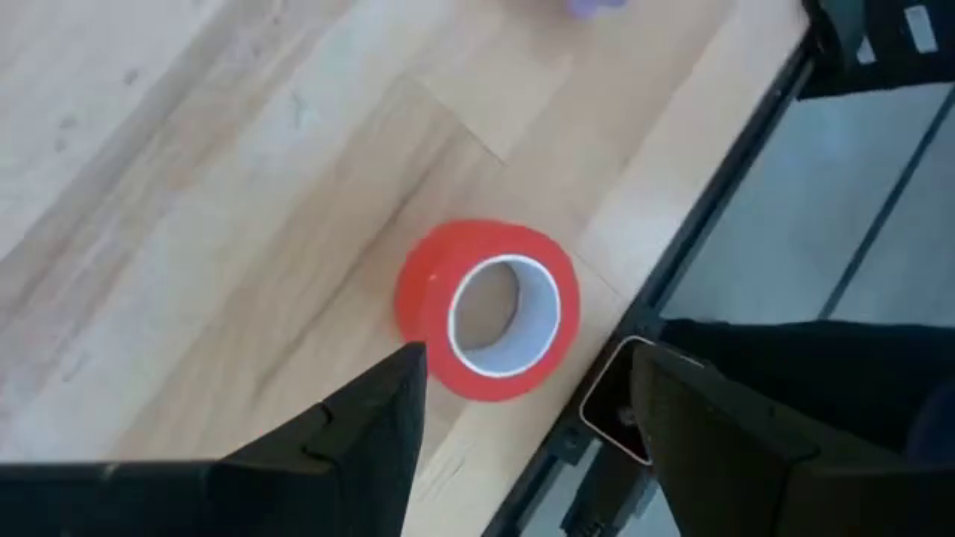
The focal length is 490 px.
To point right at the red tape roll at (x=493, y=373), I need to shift 0in to the left and 1in down.
